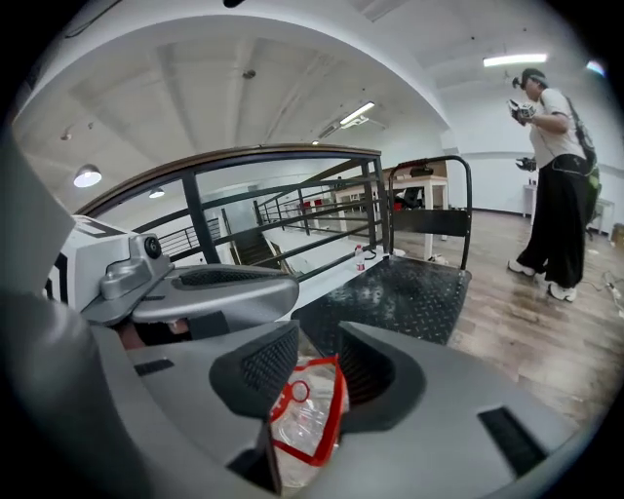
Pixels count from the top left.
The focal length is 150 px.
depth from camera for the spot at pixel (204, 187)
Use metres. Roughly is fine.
About 4.8 metres from the camera.
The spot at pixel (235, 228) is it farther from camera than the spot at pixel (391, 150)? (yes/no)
yes
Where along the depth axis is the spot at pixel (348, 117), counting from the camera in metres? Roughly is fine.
Estimated at 3.2 metres.
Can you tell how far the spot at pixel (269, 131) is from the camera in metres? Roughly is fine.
4.1 metres, roughly.
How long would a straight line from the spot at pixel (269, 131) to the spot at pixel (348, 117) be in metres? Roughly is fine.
roughly 2.6 metres
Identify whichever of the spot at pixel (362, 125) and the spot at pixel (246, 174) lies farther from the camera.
The spot at pixel (246, 174), by depth.
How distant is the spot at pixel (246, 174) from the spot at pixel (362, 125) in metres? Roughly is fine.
Somewhere around 4.9 metres.
